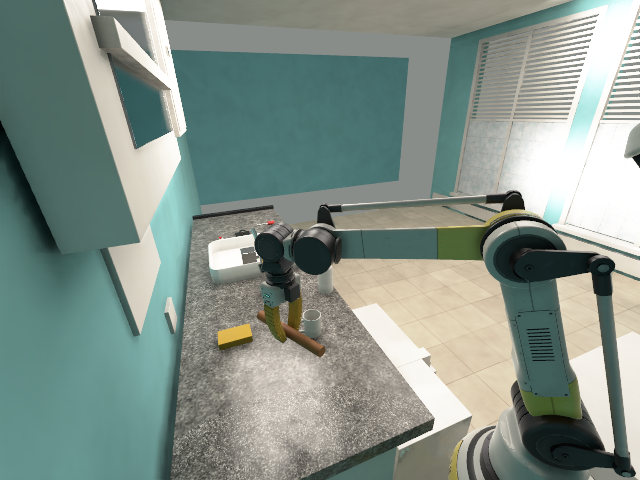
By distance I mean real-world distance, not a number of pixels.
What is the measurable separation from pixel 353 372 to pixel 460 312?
6.606 feet

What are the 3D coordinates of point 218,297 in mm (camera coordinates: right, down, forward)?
(-472, 267, 1321)

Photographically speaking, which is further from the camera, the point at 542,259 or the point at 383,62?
the point at 383,62

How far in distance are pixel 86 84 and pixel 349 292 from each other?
2696mm

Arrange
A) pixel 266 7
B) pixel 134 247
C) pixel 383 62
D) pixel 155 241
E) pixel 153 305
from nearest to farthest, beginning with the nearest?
1. pixel 134 247
2. pixel 153 305
3. pixel 155 241
4. pixel 266 7
5. pixel 383 62

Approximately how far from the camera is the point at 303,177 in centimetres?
639.9

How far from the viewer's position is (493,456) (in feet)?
2.025

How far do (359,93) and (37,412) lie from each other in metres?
6.811

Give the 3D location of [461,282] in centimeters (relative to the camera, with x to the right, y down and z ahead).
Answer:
(149.0, 44.7, 299.1)

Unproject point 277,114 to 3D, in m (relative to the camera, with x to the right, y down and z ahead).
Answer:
(-0.854, -2.523, 5.711)

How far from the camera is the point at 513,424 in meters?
0.594

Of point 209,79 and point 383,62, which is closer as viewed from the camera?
point 209,79

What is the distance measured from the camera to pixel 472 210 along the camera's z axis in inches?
182.42

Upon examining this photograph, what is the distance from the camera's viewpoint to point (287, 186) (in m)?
6.346

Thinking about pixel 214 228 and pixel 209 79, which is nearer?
pixel 214 228

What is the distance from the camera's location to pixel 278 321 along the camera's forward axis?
0.668 m

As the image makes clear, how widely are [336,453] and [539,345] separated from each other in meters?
0.535

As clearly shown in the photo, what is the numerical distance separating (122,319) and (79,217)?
325 millimetres

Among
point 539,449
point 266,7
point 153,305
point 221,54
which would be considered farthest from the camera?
point 221,54

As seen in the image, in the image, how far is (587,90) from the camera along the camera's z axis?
303.6 centimetres

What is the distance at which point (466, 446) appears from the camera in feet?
2.364

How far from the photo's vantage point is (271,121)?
5.720 metres

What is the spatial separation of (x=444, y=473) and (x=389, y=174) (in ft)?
21.593
